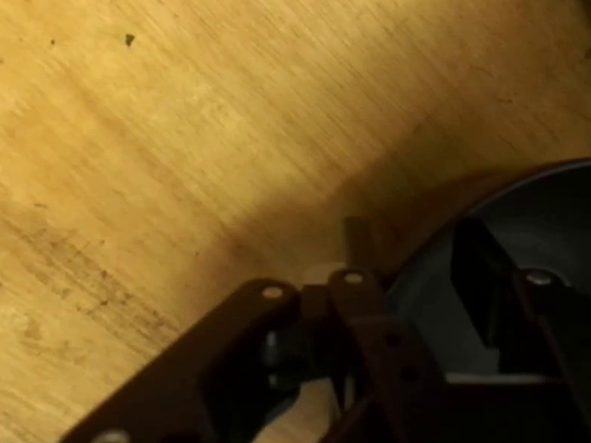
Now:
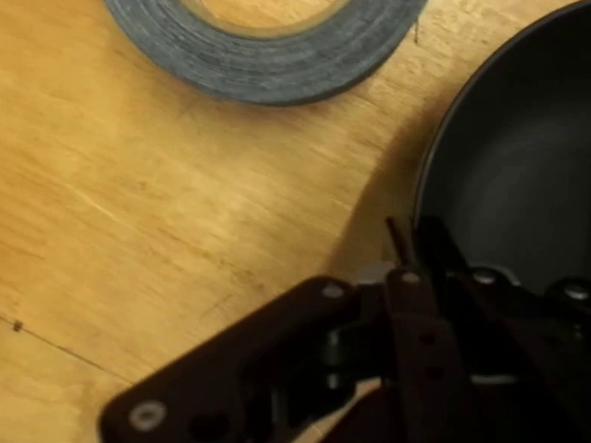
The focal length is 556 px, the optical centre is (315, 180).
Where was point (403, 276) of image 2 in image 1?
on the gripper
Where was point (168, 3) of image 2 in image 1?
out of view
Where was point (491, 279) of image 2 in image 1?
on the gripper
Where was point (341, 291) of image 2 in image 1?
on the gripper
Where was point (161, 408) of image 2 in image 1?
on the gripper
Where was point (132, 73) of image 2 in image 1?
out of view
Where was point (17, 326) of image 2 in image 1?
out of view
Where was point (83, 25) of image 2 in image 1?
out of view
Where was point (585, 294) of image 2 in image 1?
on the gripper
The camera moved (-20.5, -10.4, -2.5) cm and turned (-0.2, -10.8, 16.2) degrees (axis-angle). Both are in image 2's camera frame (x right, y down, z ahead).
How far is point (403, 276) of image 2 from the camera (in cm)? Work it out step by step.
Match in image 1: it moves with the camera, so can't triangulate
Depth by eye ~ 12.7 cm
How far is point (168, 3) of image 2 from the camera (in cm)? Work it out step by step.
Match in image 1: out of view, so can't triangulate
Depth by eye ~ 19.7 cm
